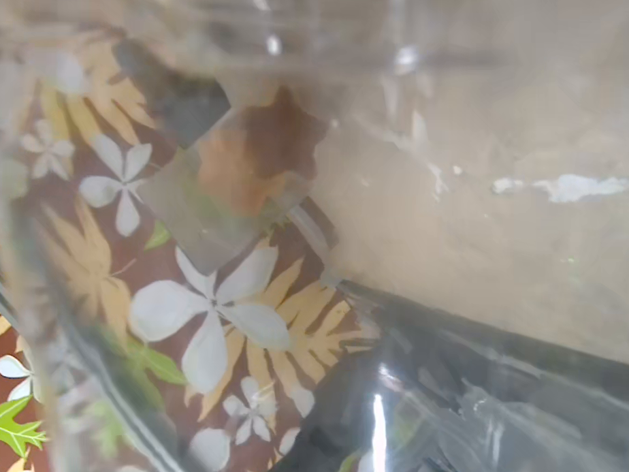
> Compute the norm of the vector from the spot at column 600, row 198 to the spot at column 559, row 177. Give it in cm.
Approx. 1.5 cm.
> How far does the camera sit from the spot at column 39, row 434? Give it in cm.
Approx. 73.0 cm.
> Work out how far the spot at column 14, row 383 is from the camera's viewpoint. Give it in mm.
Approx. 726 mm.
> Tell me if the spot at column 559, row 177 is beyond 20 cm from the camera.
Nope.
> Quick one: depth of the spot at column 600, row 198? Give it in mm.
Approx. 146 mm.
